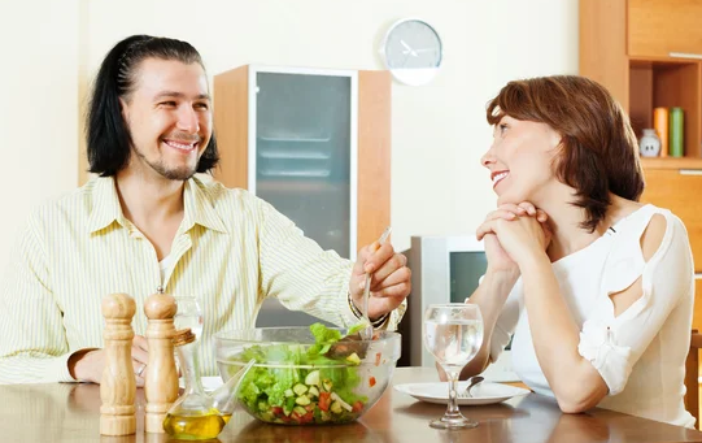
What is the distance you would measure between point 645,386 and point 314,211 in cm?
256

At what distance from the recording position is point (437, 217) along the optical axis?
500 cm

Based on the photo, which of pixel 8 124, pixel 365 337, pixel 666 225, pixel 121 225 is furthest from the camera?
pixel 8 124

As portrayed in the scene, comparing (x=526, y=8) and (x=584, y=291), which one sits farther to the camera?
(x=526, y=8)

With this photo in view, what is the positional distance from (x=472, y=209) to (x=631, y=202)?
2.91 metres

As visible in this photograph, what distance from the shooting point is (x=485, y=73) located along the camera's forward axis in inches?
200

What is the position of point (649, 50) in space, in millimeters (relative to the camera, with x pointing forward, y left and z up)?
(4966, -1398, 802)

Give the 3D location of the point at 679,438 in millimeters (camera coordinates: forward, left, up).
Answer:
(1468, -455, -301)

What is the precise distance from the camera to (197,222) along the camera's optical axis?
2.54 metres

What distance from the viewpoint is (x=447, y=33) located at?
501 cm

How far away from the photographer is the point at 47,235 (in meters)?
2.44

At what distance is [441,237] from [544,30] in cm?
146

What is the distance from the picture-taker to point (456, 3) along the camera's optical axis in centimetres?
504

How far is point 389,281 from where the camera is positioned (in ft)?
6.77

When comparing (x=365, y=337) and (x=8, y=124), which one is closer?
(x=365, y=337)

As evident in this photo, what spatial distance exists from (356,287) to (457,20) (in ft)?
10.00

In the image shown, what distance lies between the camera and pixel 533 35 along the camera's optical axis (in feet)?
17.0

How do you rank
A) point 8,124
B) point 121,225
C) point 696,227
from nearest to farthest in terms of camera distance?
point 121,225
point 8,124
point 696,227

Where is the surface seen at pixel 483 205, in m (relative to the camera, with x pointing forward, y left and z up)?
(5.08, -0.63, 0.07)

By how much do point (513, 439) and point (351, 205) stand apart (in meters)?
3.02

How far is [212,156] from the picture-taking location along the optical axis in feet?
9.46

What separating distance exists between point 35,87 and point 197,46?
0.72 metres

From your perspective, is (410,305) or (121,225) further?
(410,305)
